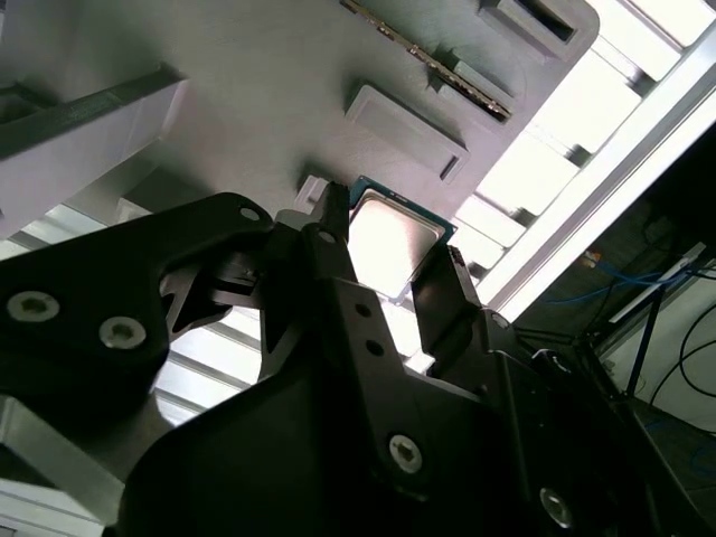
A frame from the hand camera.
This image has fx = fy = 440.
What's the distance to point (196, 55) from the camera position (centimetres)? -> I'd say 19.2cm.
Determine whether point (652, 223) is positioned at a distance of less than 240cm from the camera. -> Yes
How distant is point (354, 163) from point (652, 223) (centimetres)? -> The distance is about 122.3cm.
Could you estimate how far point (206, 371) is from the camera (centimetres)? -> Around 30.5cm.
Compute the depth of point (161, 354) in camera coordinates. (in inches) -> Maybe 2.6in.
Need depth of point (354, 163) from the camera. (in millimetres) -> Approximately 216mm.
